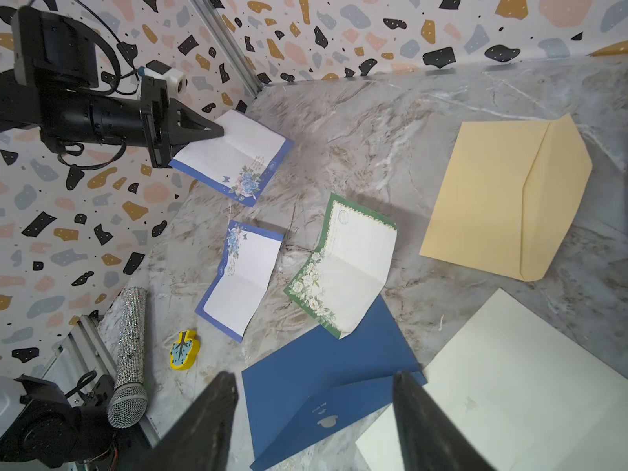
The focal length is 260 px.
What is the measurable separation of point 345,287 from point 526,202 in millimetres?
240

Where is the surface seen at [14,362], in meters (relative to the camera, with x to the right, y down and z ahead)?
(-0.634, 0.251, 0.564)

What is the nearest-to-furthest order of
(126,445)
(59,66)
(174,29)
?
1. (59,66)
2. (126,445)
3. (174,29)

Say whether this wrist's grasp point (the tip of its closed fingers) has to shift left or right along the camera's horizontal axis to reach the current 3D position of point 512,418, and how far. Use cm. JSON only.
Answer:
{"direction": "right", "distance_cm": 17.7}

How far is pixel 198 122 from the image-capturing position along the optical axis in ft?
1.20

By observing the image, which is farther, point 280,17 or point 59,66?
point 280,17

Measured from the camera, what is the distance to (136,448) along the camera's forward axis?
38.6 cm

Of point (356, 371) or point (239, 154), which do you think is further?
point (239, 154)

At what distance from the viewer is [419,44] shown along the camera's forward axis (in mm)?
493

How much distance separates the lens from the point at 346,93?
22.69 inches

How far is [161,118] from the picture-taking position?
33.4 cm

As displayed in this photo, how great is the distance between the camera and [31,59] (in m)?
0.27

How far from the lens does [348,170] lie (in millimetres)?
467

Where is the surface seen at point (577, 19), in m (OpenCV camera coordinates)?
(0.366, -0.280, 0.363)

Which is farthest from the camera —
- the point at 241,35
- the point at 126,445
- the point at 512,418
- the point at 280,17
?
the point at 241,35

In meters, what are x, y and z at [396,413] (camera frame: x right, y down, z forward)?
(0.029, 0.057, 0.091)

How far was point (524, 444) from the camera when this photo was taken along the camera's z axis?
226 millimetres

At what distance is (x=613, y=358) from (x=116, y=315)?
2.509 ft

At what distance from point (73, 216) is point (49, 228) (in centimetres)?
4.4

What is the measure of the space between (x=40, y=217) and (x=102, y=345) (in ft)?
0.89

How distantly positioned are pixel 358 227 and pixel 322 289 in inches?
3.86

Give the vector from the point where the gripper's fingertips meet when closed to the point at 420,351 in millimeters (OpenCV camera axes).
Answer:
(118, 71, 199)

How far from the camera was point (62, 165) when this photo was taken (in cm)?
54.4

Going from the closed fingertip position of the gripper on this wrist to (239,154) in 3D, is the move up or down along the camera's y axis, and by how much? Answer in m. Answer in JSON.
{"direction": "up", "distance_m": 0.156}

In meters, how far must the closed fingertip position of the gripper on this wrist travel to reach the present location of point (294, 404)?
0.27

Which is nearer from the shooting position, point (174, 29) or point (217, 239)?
point (217, 239)

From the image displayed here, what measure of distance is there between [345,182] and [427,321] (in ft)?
0.81
